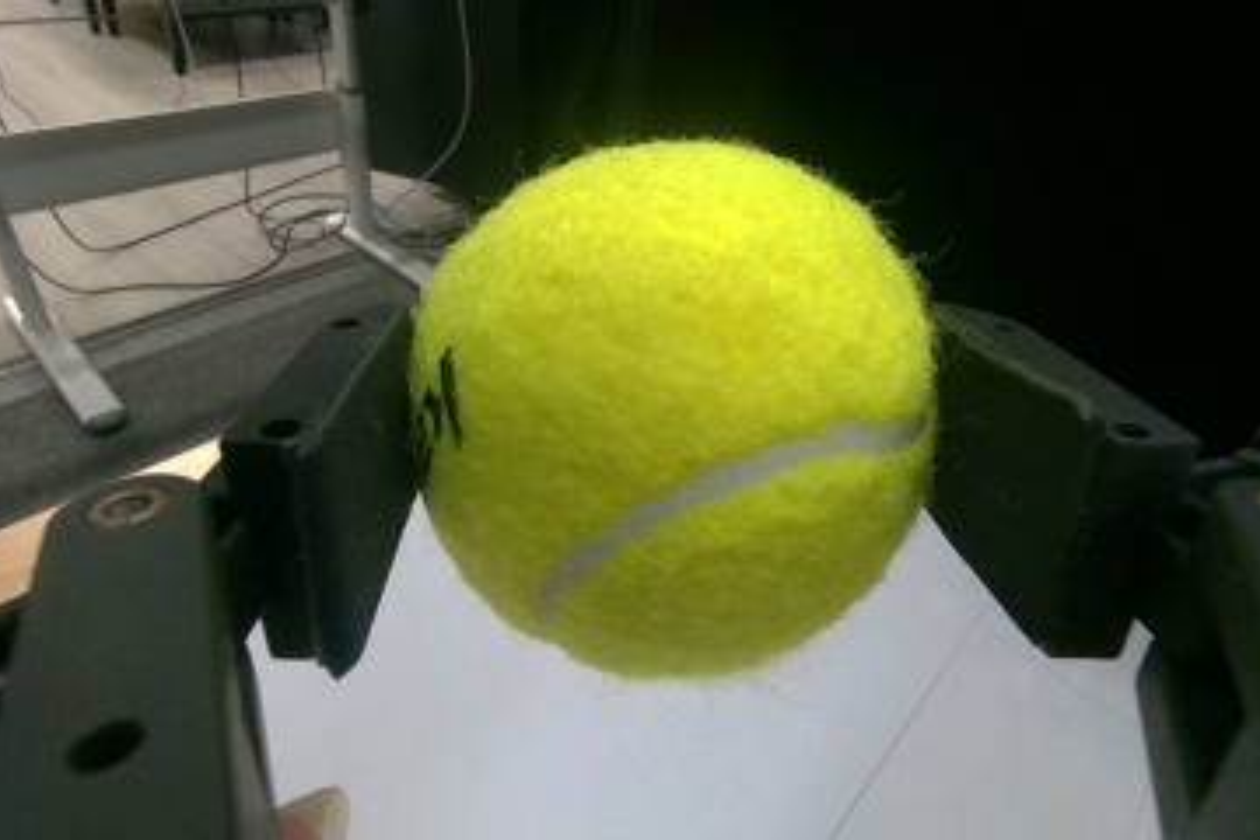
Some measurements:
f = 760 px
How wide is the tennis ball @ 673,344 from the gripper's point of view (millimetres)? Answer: About 64 millimetres across.
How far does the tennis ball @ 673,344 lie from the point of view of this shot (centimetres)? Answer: Roughly 7.7 centimetres.
